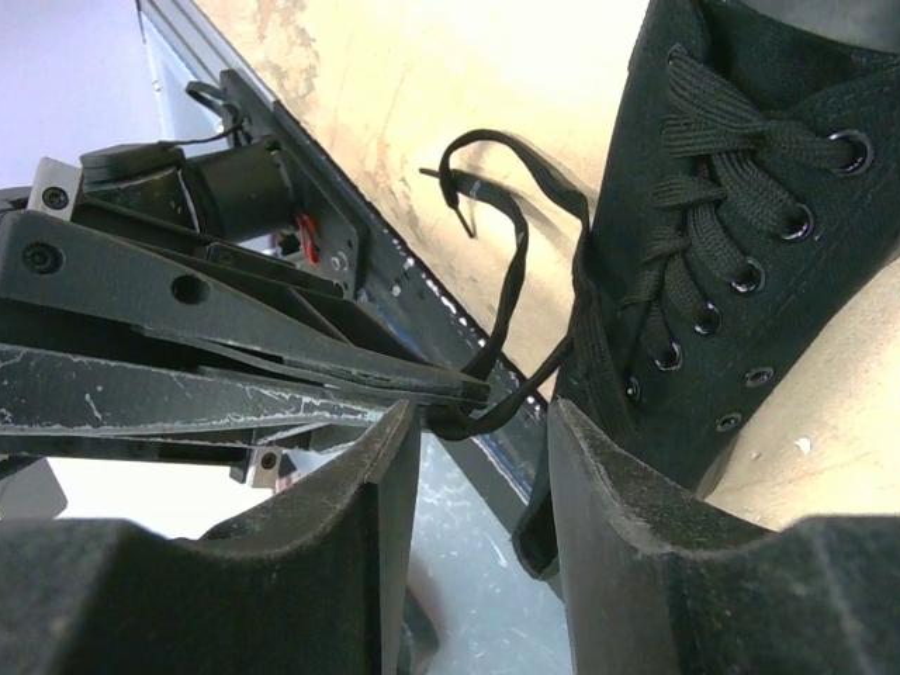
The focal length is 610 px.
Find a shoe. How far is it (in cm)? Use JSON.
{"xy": [823, 116], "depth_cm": 11.9}
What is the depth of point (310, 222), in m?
0.423
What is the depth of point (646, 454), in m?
0.185
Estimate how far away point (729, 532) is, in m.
0.072
